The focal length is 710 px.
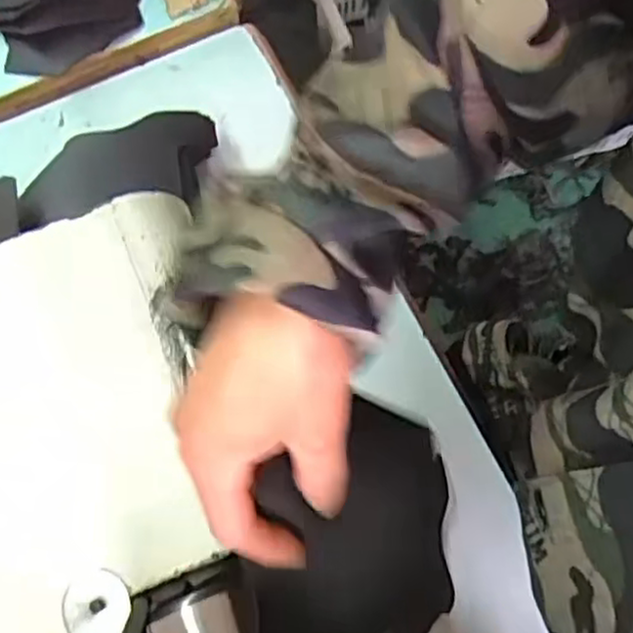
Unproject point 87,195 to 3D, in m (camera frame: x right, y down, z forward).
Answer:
(-0.183, -0.096, 0.556)

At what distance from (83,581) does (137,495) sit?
5.0 cm

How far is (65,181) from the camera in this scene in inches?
21.43

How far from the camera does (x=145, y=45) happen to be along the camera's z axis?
0.644m

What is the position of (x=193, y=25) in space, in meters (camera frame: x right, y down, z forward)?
(-0.114, -0.266, 0.654)

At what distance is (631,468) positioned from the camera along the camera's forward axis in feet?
1.108

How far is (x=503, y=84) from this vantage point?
0.291 meters

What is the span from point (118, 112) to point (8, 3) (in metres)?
0.144

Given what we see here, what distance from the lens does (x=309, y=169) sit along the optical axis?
0.266 m

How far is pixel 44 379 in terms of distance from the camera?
1.275 ft

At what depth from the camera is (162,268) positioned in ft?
1.354

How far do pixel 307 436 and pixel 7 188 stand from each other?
1.145 feet

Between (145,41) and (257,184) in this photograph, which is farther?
(145,41)

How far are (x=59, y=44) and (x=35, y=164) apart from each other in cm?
11.0

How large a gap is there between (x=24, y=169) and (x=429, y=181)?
1.539 ft

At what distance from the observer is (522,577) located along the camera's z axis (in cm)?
49.3

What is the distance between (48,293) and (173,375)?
0.304 ft

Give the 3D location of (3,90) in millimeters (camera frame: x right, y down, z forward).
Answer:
(-287, -208, 634)

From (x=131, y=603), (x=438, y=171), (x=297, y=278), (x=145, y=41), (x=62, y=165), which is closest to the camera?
(x=297, y=278)

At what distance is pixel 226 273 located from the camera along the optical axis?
26.4cm

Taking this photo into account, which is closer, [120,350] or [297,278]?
[297,278]

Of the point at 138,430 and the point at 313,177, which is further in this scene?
the point at 138,430

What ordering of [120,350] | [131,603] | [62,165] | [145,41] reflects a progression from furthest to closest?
[145,41] → [62,165] → [120,350] → [131,603]
